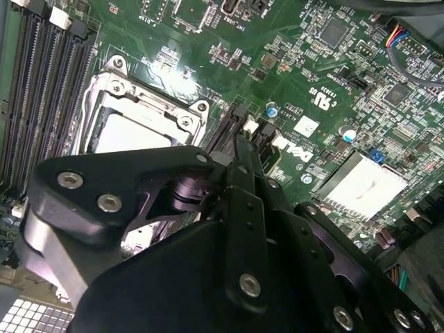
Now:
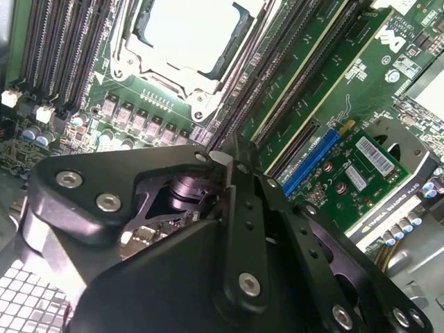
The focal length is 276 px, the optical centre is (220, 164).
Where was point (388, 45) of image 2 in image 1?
[299, 157]
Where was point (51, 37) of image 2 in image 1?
[22, 154]
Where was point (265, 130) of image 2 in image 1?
hidden
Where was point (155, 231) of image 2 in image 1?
hidden
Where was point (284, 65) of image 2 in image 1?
hidden
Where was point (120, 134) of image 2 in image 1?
hidden
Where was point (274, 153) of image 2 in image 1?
hidden
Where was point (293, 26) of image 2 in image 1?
[217, 146]
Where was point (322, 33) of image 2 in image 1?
hidden
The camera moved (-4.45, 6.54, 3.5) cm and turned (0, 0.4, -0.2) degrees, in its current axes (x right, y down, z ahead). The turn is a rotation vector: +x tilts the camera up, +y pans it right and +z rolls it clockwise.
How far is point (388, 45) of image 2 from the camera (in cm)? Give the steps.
Same point in image 1: (299, 157)
Lens distortion: small
With the camera's turn undone = (299, 157) rotated by (0, -0.4, 0.2) degrees = (297, 157)
Parallax in y = 157 − 45 = 112 px
Pixels from centre = 157 − 164 = -7 px
Depth = (focal length × move down − pixels from centre × move ahead) / parallax = (276 × 6.54 − (-7) × 3.5) / 112 = (1805.04 − (-24.5)) / 112 = 1829.54 / 112 = 16.3 cm
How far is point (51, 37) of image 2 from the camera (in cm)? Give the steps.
Same point in image 1: (22, 154)
Lens distortion: small
With the camera's turn undone = (22, 154) rotated by (0, -0.4, 0.2) degrees = (19, 153)
Parallax in y = 153 − 37 = 116 px
Pixels from centre = 153 − 164 = -11 px
Depth = (focal length × move down − pixels from centre × move ahead) / parallax = (276 × 6.54 − (-11) × 3.5) / 116 = (1805.04 − (-38.5)) / 116 = 1843.54 / 116 = 15.9 cm
